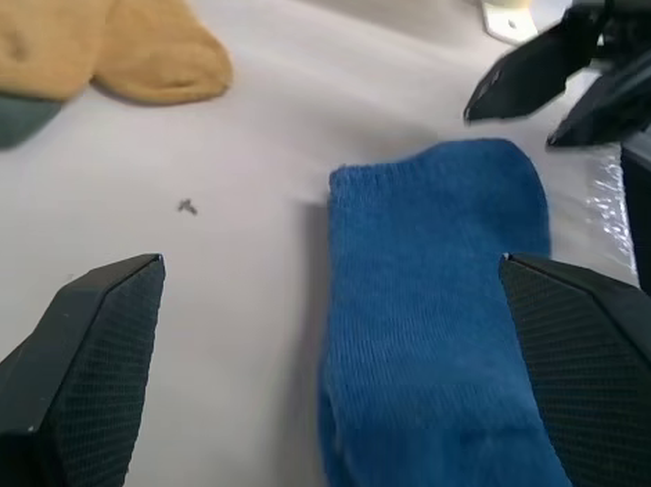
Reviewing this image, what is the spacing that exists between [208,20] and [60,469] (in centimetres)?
30.4

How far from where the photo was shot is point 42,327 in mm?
69

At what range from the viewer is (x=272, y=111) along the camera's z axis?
0.261 meters

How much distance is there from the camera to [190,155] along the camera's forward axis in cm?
21.9

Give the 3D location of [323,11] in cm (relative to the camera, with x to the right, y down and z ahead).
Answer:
(-0.2, -16.2, 37.6)

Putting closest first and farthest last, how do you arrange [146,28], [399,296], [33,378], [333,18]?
[33,378]
[399,296]
[146,28]
[333,18]

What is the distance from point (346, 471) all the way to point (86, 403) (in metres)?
0.086

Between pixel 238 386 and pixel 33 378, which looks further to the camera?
pixel 238 386

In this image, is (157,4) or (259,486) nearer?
(259,486)

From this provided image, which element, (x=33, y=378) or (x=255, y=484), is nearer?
(x=33, y=378)

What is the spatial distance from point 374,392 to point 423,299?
0.046m

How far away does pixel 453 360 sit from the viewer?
15.8cm

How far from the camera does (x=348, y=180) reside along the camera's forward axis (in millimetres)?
217

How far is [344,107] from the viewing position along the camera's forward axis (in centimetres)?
28.0

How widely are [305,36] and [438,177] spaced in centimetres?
16.5

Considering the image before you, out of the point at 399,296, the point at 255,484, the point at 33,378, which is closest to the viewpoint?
the point at 33,378

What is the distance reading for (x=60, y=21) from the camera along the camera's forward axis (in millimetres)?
240

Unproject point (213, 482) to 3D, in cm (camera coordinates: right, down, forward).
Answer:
(-2.7, 5.7, 13.0)

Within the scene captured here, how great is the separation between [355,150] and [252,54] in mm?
93

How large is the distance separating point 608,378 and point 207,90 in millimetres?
220

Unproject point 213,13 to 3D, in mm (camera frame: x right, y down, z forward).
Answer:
(-68, -141, 325)

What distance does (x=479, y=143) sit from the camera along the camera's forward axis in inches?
8.89

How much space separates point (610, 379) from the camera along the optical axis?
0.074 meters
